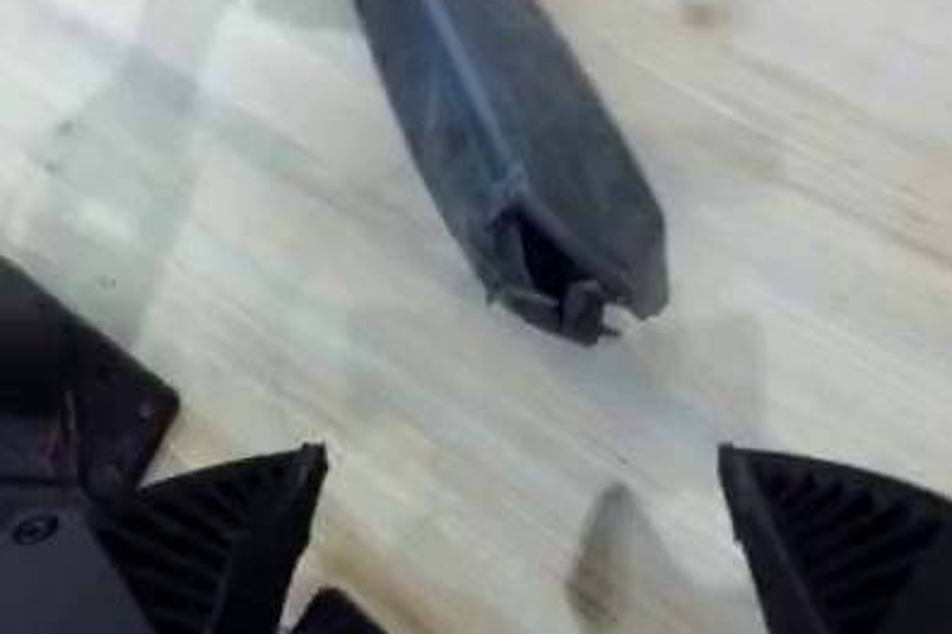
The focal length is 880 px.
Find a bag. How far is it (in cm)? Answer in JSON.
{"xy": [514, 136], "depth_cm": 33.1}
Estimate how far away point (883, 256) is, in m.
0.363
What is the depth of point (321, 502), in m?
0.446
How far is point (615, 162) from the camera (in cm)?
37.1
